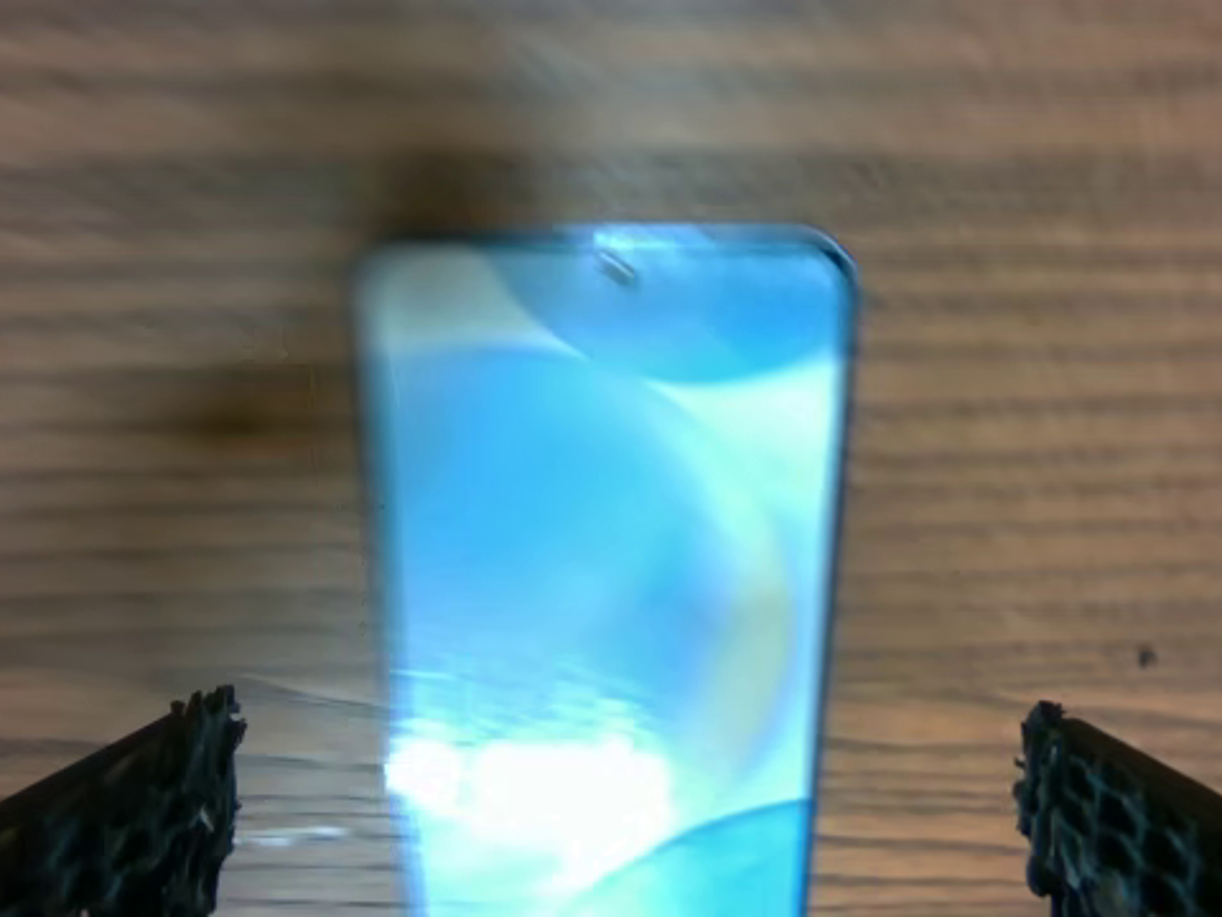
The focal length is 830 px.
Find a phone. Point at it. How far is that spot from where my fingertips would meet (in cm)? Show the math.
Where the fingertips would meet: pixel (627, 753), depth ≈ 9.5 cm
Phone: pixel (602, 365), depth ≈ 12.4 cm
Ahead = object depth - fingertip depth = 12.4 - 9.5 = 2.9 cm
Right of the fingertips ≈ -0.4 cm
Down from the fingertips ≈ -4.8 cm
Straight-line distance = √(ahead² + right² + down²) = √(2.9² + (-0.4)² + (-4.8)²) = 5.6 cm
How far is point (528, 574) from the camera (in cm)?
13.2
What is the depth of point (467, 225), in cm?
12.4
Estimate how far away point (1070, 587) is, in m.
0.163
